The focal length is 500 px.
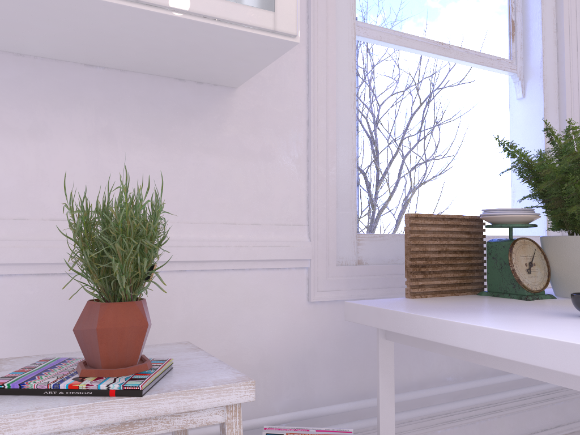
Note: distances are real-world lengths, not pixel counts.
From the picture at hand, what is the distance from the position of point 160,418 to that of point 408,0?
73.0 inches

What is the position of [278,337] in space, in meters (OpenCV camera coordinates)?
(-0.04, 0.37, 1.53)

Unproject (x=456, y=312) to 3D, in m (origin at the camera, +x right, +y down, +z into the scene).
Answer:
(0.37, 0.21, 1.11)

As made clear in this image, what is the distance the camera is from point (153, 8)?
101 centimetres

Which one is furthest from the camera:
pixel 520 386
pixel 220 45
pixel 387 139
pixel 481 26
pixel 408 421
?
pixel 387 139

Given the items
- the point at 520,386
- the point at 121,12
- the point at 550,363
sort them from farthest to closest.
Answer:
1. the point at 520,386
2. the point at 121,12
3. the point at 550,363

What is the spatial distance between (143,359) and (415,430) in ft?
3.94

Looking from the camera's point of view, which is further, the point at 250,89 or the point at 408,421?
the point at 408,421

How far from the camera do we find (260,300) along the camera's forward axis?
151cm

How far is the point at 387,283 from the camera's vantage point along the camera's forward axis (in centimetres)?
173

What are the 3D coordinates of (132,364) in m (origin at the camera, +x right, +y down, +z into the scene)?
(-0.27, 0.25, 0.85)

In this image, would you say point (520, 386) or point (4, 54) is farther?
point (520, 386)

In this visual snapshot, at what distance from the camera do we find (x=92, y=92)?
4.31 feet

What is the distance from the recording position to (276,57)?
1256 millimetres

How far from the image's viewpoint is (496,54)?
2.28 m

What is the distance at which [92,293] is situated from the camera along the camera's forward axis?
0.87m

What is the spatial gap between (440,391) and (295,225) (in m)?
0.79

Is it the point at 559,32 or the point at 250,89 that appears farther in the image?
the point at 559,32

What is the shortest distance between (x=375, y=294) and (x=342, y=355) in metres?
0.23

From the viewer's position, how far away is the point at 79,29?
3.58 feet

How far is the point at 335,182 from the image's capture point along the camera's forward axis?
65.2 inches

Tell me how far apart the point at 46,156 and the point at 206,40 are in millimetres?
498

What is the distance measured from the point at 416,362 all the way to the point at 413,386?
83 millimetres
